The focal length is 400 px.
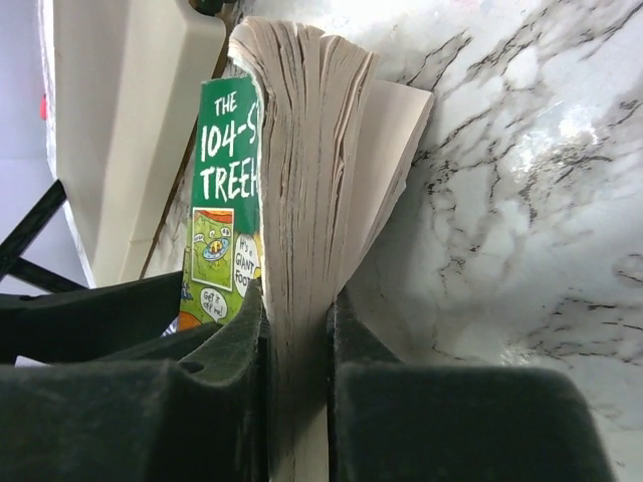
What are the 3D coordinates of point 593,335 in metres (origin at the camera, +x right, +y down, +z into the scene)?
(0.077, 0.026, 0.111)

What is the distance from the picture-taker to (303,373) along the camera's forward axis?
0.123m

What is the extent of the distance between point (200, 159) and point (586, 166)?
15.8 centimetres

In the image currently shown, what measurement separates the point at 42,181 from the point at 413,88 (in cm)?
95.5

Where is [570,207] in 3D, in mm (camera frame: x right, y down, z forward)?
(68, -10, 108)

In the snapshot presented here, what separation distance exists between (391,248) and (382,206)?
0.113 ft

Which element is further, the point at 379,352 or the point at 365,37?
the point at 365,37

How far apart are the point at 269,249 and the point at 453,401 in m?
0.087

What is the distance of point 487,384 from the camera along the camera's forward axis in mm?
33

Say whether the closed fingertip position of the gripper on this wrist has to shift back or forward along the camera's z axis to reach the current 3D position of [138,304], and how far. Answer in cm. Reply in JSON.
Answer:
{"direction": "forward", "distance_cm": 6.3}

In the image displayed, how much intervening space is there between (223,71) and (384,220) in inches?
5.85

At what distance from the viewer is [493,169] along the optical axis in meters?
0.122

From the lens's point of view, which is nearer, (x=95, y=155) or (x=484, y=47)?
(x=484, y=47)

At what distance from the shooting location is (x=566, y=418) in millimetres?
31

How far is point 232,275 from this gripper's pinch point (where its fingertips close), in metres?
0.044

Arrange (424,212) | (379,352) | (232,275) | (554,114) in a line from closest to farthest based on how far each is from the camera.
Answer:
(379,352)
(554,114)
(424,212)
(232,275)

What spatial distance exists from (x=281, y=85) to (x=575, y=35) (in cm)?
7.8

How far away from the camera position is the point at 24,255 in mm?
763

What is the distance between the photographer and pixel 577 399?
0.032 m

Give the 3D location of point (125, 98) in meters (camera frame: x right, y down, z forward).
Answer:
(-0.145, -0.106, 0.283)

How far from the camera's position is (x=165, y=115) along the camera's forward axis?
23.4 centimetres

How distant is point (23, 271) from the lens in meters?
0.515

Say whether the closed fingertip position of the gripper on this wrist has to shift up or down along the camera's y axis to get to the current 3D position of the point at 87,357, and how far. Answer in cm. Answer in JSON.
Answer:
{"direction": "down", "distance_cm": 4.1}

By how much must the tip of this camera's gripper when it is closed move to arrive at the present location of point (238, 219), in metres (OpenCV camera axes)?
(-0.031, -0.030, 0.021)

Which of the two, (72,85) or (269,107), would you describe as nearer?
(269,107)

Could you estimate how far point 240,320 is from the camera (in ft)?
0.354

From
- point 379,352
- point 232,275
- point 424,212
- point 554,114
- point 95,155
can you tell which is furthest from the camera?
point 95,155
